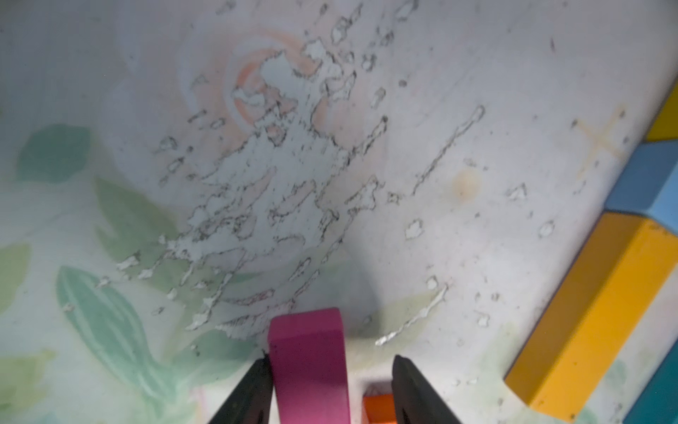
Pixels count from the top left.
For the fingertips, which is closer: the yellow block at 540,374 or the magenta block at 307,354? the magenta block
